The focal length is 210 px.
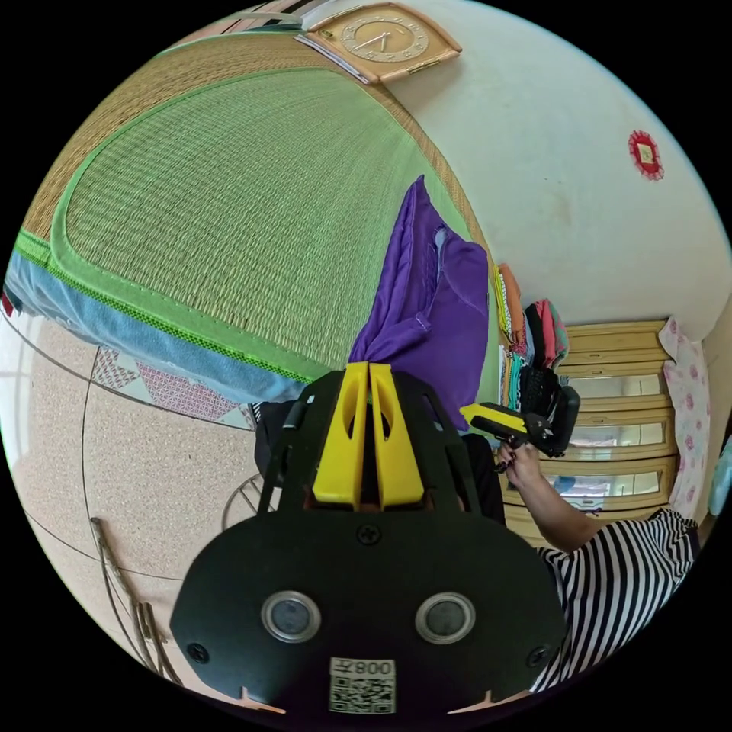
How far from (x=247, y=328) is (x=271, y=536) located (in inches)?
4.57

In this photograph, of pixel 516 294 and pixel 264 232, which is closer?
pixel 264 232

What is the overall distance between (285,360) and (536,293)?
5.252 feet

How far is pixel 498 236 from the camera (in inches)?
32.41

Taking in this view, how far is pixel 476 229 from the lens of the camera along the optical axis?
0.73 metres

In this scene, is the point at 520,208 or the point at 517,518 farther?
the point at 517,518

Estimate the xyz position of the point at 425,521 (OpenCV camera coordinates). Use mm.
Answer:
(16, 41, 49)

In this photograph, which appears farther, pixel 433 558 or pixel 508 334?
pixel 508 334

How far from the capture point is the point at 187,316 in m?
0.09

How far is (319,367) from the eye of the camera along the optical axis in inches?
6.27

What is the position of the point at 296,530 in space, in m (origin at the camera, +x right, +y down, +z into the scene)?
(-0.019, 0.042, 0.046)

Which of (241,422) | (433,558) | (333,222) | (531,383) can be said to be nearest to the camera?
(433,558)

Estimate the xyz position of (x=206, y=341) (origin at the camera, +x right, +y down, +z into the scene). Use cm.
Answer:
(-9.4, -1.8, 10.2)

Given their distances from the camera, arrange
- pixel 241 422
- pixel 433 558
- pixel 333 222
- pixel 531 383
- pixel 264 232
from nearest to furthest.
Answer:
pixel 433 558, pixel 264 232, pixel 333 222, pixel 241 422, pixel 531 383

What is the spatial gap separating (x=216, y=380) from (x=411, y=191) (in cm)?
39.1

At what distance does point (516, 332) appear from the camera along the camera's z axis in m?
0.97

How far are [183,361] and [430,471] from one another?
0.527 ft

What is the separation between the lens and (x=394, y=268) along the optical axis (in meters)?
0.22

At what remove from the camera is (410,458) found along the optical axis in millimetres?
71

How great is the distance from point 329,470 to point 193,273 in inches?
5.16

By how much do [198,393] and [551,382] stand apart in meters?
1.56

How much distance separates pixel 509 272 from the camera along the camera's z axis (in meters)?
0.96

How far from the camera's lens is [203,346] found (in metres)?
0.10
